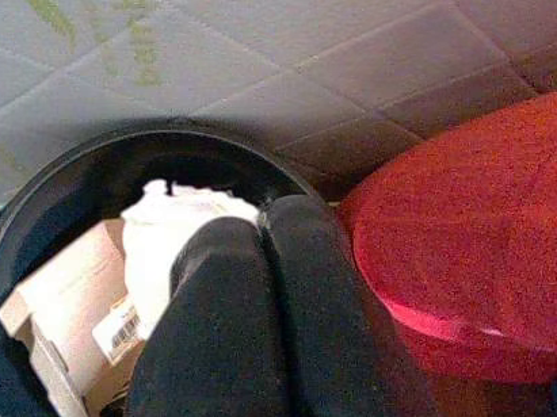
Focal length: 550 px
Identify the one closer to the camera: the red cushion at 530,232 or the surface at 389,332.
The surface at 389,332
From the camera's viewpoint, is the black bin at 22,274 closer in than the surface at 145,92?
Nope
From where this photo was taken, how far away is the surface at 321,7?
About 288 millimeters
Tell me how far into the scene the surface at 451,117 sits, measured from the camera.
About 459 millimeters
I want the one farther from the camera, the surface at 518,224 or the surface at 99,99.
The surface at 99,99
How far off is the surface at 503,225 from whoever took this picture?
About 257 millimeters
